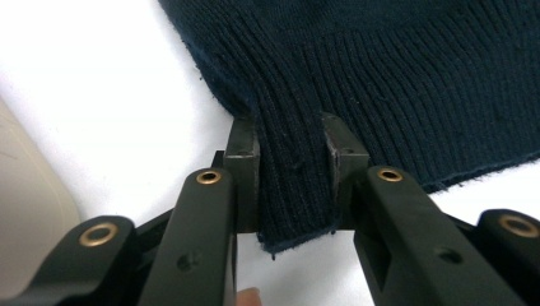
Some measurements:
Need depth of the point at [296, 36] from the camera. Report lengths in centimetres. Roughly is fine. Around 13 cm.
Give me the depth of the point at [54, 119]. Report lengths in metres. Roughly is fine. Approximately 0.12 m.
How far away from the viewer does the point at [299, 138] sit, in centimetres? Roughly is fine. 10 cm, roughly.
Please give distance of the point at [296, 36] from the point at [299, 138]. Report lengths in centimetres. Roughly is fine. Around 6 cm, point to point.
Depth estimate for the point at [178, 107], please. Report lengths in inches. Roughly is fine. 5 in, roughly.
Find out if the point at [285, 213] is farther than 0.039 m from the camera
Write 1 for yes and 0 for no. 1
